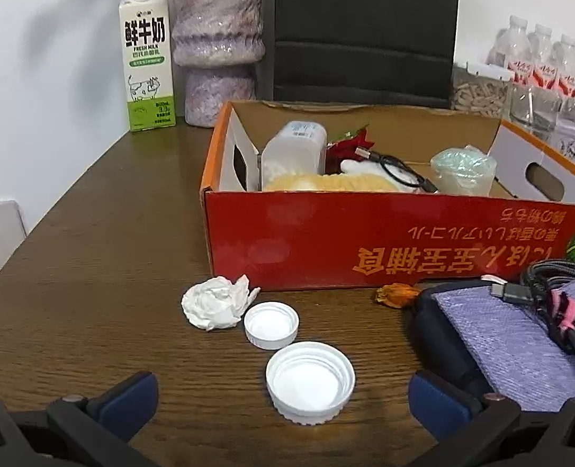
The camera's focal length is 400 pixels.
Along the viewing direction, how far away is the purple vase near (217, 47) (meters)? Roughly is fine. 0.49m
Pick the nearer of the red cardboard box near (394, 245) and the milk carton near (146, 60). The red cardboard box
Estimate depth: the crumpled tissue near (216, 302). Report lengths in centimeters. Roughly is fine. 22cm
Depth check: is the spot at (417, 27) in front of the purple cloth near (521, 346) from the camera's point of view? No
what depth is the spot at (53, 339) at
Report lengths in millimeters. 209mm
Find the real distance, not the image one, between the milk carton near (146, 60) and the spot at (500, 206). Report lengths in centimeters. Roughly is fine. 51cm
